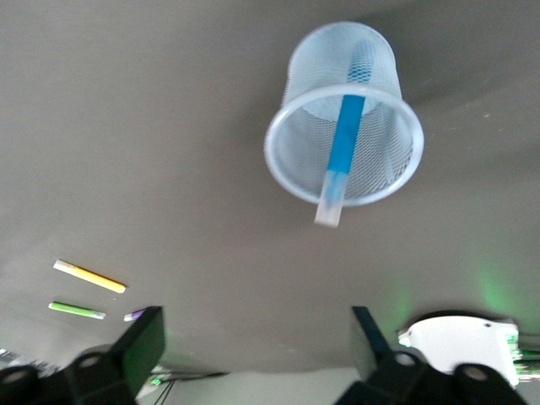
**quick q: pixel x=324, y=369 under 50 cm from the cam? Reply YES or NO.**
NO

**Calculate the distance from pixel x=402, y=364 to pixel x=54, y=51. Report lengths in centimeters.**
34.1 cm

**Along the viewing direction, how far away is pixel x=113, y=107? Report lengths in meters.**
0.315 m

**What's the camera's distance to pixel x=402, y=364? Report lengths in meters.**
0.102 m

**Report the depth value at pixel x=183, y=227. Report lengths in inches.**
18.0 in

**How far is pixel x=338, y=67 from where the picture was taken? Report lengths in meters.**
0.186 m

